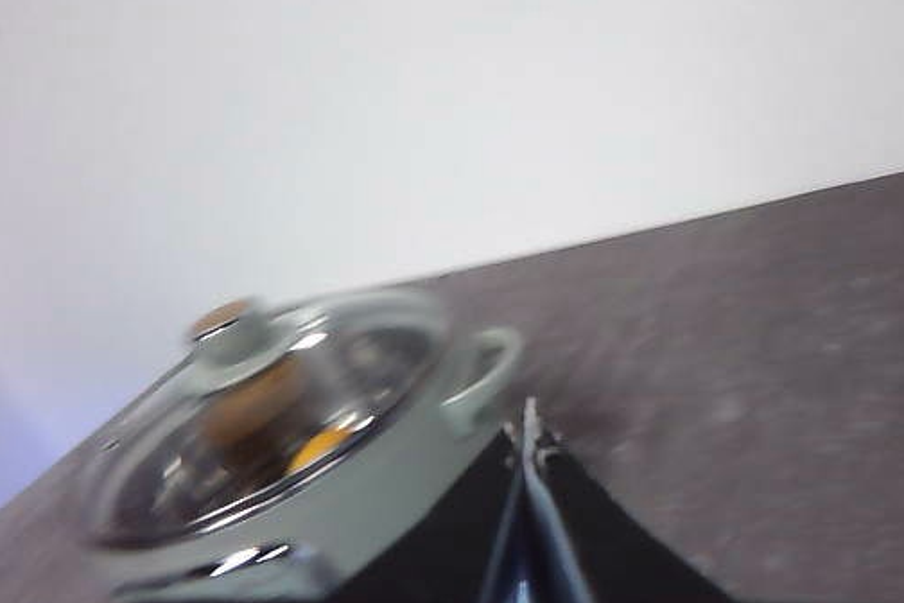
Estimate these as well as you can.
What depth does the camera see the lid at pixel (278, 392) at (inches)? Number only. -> 22.3
